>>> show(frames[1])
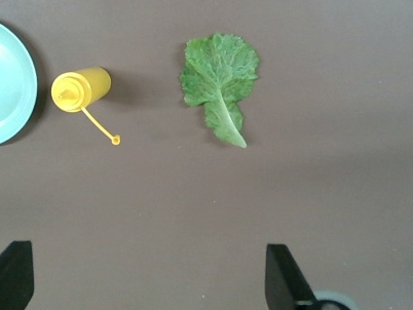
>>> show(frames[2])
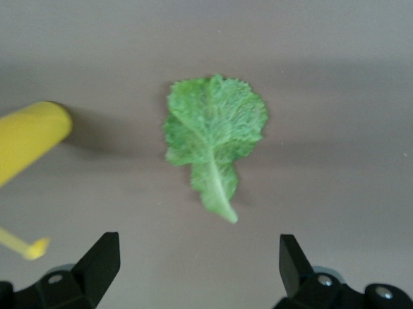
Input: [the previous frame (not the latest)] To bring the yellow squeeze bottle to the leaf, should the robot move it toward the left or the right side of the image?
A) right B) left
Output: A
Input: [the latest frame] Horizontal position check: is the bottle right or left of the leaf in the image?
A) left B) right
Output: A
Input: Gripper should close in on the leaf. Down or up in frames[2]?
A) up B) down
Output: A
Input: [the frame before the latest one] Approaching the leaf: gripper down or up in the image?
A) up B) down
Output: A
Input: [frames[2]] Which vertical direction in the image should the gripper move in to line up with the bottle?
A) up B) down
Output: A
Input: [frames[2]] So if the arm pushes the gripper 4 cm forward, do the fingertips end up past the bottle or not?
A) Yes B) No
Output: B
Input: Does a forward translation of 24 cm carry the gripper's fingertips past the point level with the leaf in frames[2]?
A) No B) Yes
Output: B
